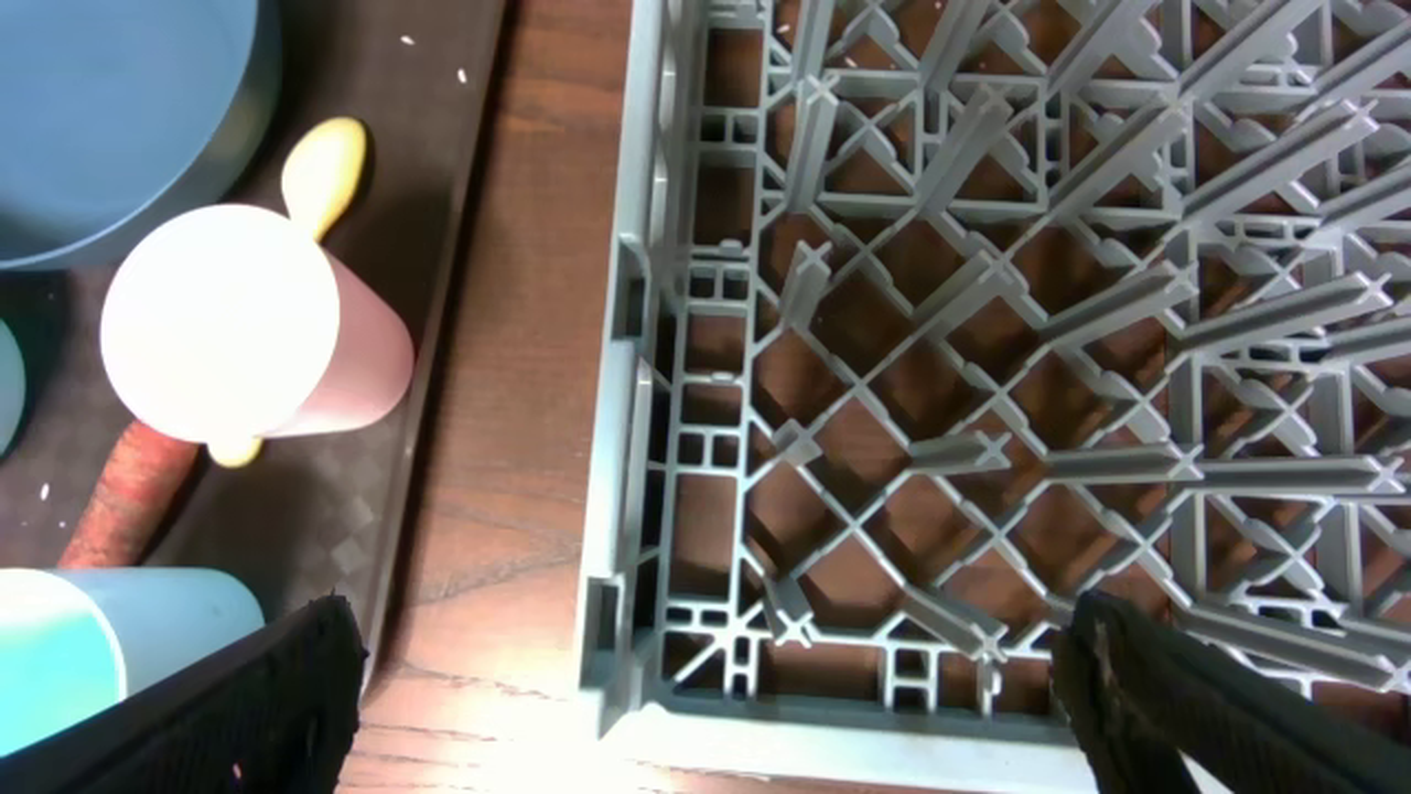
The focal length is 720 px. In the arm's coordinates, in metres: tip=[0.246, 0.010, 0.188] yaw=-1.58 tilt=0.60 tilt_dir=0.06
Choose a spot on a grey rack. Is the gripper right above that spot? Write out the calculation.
Grey rack: pixel (1173, 80)
Going straight down, the gripper lands at: (722, 563)
Gap right in the picture ≈ 0.183 m
Gap up in the picture ≈ 0.195 m
Picture right, in the arm's axes = (cos(yaw), sin(yaw)) = (cos(-1.58), sin(-1.58)) = (-0.009, -1.000)
Picture up, in the arm's axes = (-sin(yaw), cos(yaw)) = (1.000, -0.009)
Move = gap right * picture right + gap up * picture up = 0.183 * (-0.009, -1.000) + 0.195 * (1.000, -0.009) = (0.193, -0.185) m
Target = tip + move = (0.246, 0.010) + (0.193, -0.185) = (0.439, -0.175) m
Distance to move = sqrt(0.193^2 + (-0.185)^2) = 0.267 m
Lined up (within 0.02 m)? 0.267 >= 0.02, so no
